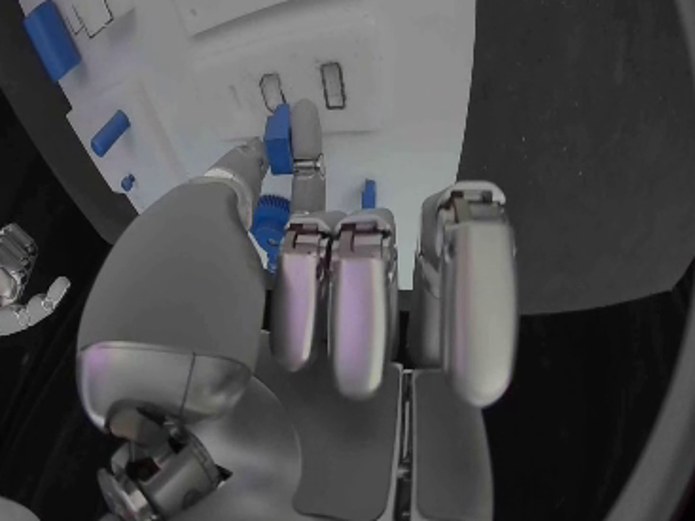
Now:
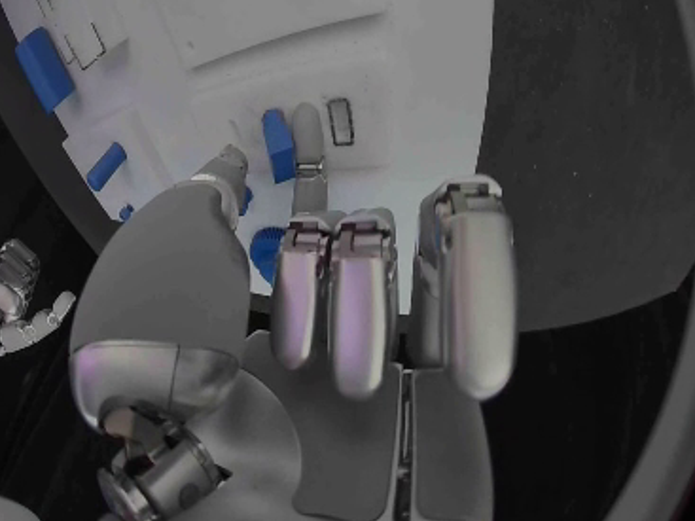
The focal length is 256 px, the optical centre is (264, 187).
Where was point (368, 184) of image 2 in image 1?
[360, 150]
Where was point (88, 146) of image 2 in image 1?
[92, 115]
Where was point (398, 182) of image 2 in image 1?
[389, 149]
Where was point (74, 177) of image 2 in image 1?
[77, 149]
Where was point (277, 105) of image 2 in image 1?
[274, 69]
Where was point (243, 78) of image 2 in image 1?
[242, 44]
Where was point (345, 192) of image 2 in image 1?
[338, 157]
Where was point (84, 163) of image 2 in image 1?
[87, 132]
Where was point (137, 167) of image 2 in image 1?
[140, 135]
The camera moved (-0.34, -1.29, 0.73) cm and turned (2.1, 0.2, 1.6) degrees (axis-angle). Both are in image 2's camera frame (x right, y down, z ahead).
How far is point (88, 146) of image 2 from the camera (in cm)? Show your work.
In image 1: (92, 115)
Lens distortion: too large to triangulate
Estimated depth ≈ 21.8 cm
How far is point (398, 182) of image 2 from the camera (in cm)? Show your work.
In image 1: (389, 149)
Lens distortion: too large to triangulate
Estimated depth ≈ 13.7 cm
